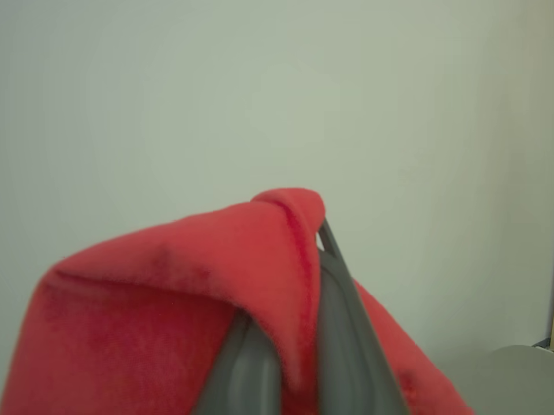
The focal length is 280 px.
What distance is pixel x=427, y=255 from the camera at, in mm? No need to be exact. Reply in plain English. The camera sees pixel x=427, y=255 at a depth of 822 mm.
What distance is pixel x=360, y=241 from the camera at, in mm? No need to be exact. Reply in plain English. The camera sees pixel x=360, y=241 at a depth of 759 mm.
What distance is pixel x=342, y=14 from the camera at, in mm? No need to be exact. Reply in plain English. The camera sees pixel x=342, y=14 at a depth of 693 mm.
What distance is pixel x=493, y=19 from the camera at, in mm? No need to be exact. Reply in plain English. The camera sees pixel x=493, y=19 at a depth of 775 mm.
What distance is pixel x=408, y=145 from the camera at, in mm? No need to be exact. Reply in plain English. The camera sees pixel x=408, y=145 at a depth of 783 mm.
What distance is pixel x=111, y=60 from the camera at, in mm? No need to be exact. Reply in plain English. The camera sees pixel x=111, y=60 at a depth of 577 mm.
